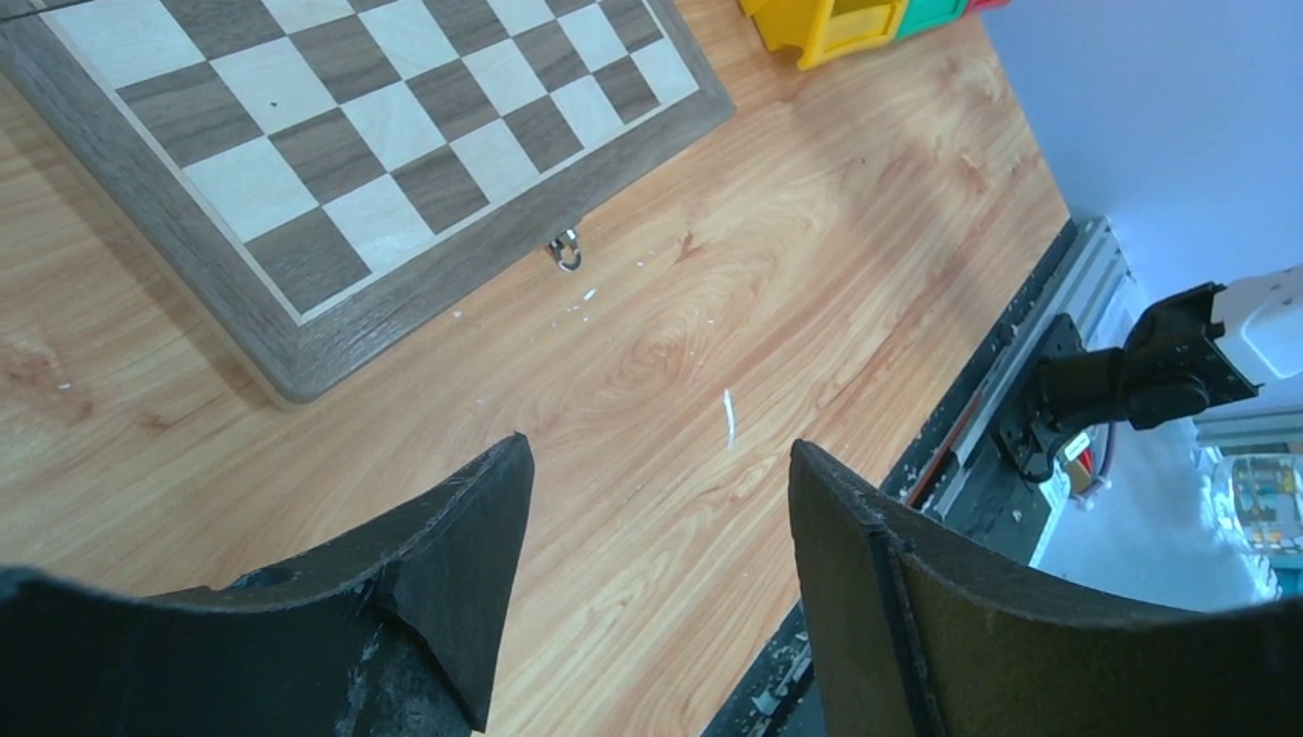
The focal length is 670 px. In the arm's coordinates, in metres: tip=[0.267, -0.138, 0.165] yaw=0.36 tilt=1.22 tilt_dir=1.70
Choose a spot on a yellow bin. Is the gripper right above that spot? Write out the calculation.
Yellow bin: at (835, 37)
Spot straight below the gripper: (452, 495)
Error right in the image ≈ 0.214 m
Error up in the image ≈ 0.313 m
Image right, in the arm's axes = (cos(yaw), sin(yaw)) = (cos(0.36), sin(0.36)) = (0.936, 0.352)
Image up, in the arm's axes = (-sin(yaw), cos(yaw)) = (-0.352, 0.936)
Move = error right × image right + error up × image up = 0.214 × (0.936, 0.352) + 0.313 × (-0.352, 0.936) = (0.090, 0.368) m
Goal = tip + move = (0.267, -0.138) + (0.090, 0.368) = (0.357, 0.230) m
Distance to move = √(0.090² + 0.368²) = 0.379 m
Lined up (within 0.02 m)? 0.379 ≥ 0.02, so no
